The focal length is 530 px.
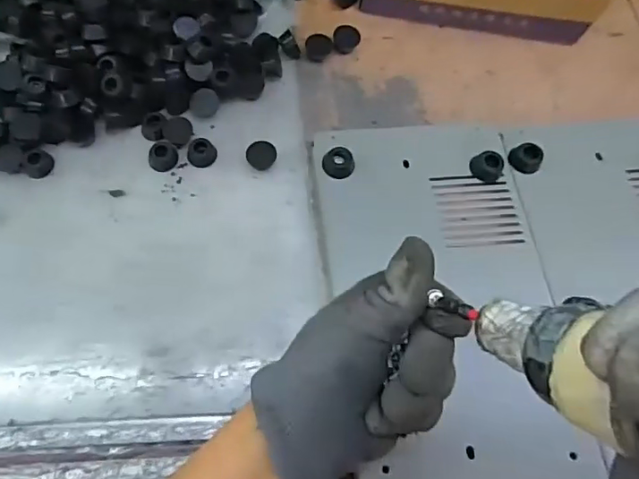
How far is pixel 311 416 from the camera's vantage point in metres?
0.262

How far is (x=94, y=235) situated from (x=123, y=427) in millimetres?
145

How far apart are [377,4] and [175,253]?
0.992 ft

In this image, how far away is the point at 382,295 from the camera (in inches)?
11.12

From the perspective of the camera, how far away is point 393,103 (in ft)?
1.553

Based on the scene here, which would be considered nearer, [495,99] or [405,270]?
[405,270]

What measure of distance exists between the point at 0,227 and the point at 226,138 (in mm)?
199

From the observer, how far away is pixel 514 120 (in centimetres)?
47.9

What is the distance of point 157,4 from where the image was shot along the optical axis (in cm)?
42.7

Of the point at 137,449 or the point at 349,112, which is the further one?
the point at 349,112

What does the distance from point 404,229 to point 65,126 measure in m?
0.291

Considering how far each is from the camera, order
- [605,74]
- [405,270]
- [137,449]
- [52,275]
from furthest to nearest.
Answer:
[605,74] > [52,275] > [137,449] > [405,270]

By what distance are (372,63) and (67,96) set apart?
10.67 inches

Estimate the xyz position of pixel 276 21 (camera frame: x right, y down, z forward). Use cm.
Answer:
(-4.0, -20.3, 47.6)

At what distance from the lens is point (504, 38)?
51.2 centimetres

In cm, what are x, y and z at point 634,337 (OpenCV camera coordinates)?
(8.3, 2.6, 16.0)

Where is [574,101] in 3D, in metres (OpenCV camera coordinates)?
(0.219, -0.122, 0.490)

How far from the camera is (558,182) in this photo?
0.443 meters

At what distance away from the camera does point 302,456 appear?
26.3cm

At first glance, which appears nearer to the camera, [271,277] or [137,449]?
[137,449]

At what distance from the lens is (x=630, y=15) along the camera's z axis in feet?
1.731

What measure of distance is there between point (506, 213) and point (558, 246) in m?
0.043

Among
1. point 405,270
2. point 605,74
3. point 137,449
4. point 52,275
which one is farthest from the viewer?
point 605,74
